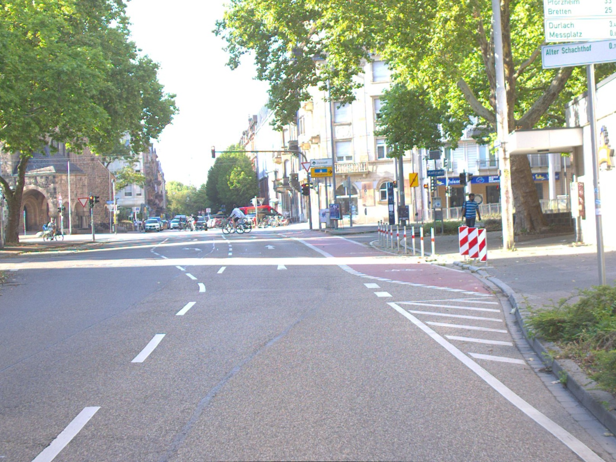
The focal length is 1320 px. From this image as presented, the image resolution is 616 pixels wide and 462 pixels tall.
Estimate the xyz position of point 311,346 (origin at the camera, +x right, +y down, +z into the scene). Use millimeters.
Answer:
(38, 1296, 14929)

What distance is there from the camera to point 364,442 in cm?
874

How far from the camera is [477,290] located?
24.6 meters

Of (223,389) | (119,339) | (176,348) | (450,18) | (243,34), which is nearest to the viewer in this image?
(223,389)

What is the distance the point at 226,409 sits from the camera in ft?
33.7

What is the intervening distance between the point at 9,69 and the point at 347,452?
56097 millimetres

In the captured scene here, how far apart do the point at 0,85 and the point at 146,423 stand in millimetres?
53867

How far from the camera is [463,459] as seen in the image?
321 inches

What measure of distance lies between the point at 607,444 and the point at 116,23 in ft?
235

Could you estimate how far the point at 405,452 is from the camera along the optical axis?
27.6 feet

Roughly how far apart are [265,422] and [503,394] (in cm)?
231

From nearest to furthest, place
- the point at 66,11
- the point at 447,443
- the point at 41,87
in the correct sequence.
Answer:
the point at 447,443 → the point at 41,87 → the point at 66,11

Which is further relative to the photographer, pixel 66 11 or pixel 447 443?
pixel 66 11

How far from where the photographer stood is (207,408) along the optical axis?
10302 millimetres

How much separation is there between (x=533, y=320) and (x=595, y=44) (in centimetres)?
413

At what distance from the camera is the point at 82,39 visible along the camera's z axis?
78658 millimetres

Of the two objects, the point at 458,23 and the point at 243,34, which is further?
the point at 243,34

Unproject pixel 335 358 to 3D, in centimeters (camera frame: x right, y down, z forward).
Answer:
(29, 131, 1370)

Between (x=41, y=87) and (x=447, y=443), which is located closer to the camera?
(x=447, y=443)

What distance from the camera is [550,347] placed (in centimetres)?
1360

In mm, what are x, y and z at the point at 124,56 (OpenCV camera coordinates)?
(-10775, -10150, 77326)

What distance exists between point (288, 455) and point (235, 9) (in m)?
40.6

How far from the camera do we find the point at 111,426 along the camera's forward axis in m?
9.55
